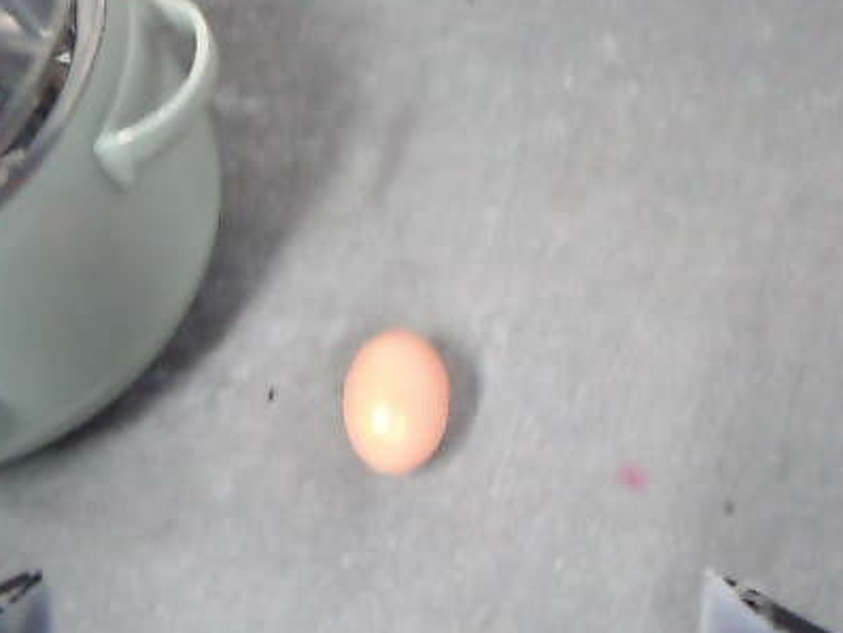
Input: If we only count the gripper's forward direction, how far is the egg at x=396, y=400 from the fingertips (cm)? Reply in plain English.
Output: Projected onto the approach axis, the distance from the fingertips to the egg at x=396, y=400 comes to 23.0 cm.
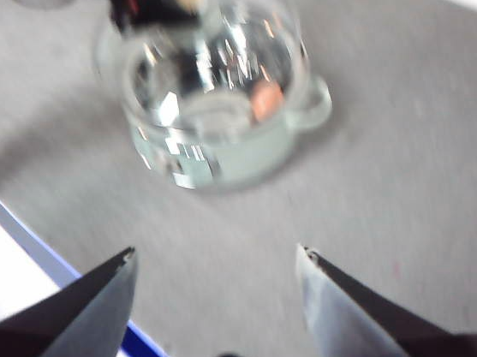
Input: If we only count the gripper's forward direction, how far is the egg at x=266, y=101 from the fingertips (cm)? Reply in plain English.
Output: Projected onto the approach axis, the distance from the fingertips to the egg at x=266, y=101 comes to 41.5 cm.
